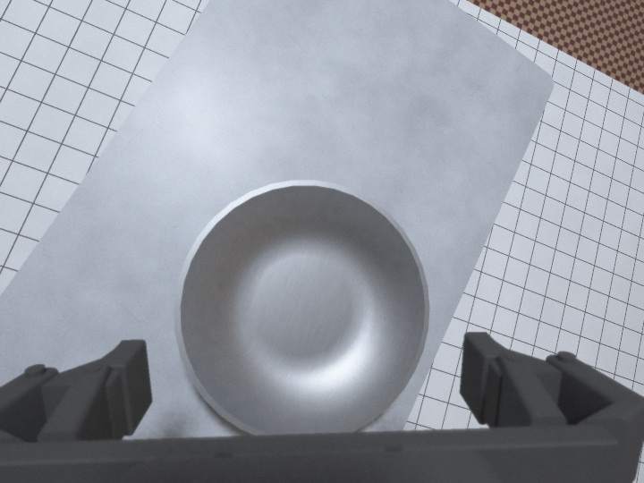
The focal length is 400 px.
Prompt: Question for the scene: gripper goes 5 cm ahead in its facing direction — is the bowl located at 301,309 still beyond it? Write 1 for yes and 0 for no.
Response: 1

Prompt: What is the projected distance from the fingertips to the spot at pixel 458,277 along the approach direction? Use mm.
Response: 128 mm or so.

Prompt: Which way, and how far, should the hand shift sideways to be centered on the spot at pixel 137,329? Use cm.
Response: 9.1 cm left, more or less.

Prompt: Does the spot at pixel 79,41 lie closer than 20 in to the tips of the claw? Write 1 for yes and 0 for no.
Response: 1

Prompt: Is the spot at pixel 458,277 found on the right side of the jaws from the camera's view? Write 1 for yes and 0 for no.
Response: 1

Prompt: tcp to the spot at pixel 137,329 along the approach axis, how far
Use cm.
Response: Estimated 8.3 cm.

